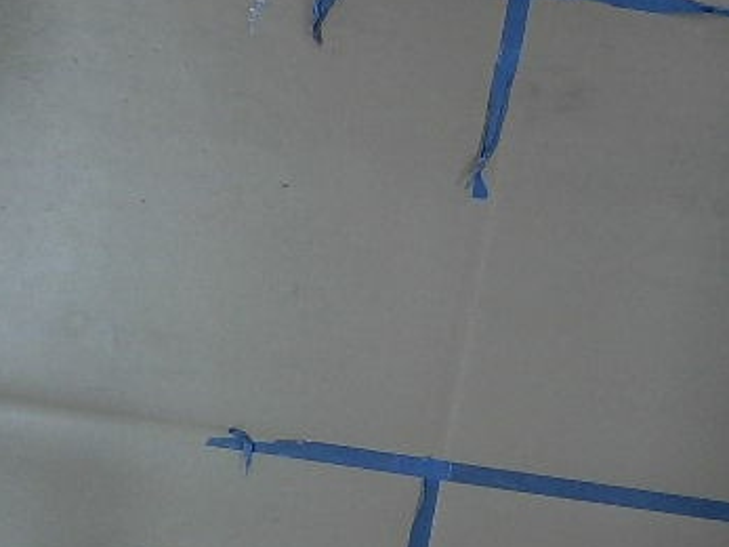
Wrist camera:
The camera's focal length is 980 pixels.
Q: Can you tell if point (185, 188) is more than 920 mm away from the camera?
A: No.
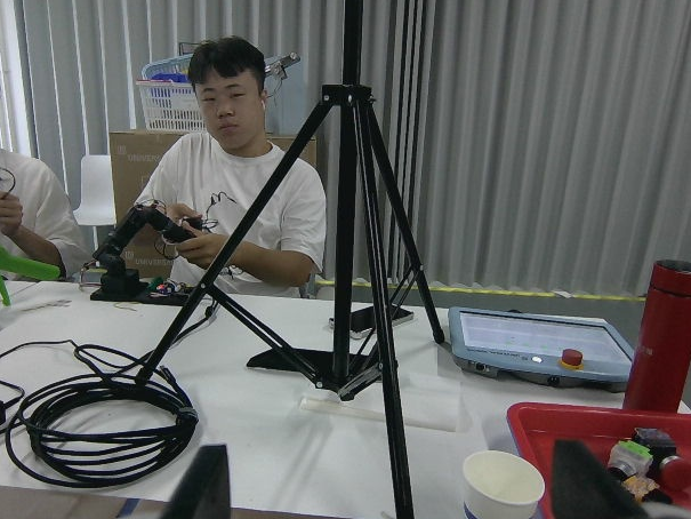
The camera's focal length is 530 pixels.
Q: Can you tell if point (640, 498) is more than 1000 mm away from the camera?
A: No.
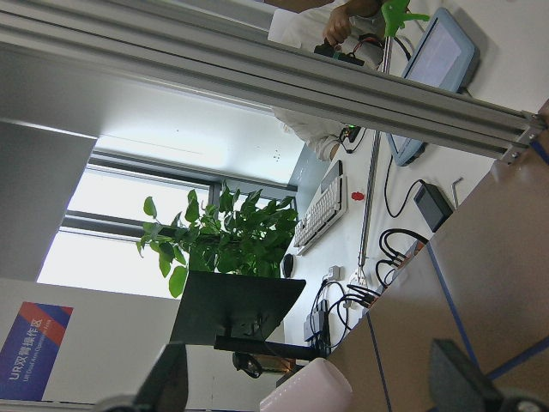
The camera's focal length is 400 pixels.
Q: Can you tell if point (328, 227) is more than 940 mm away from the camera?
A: Yes.
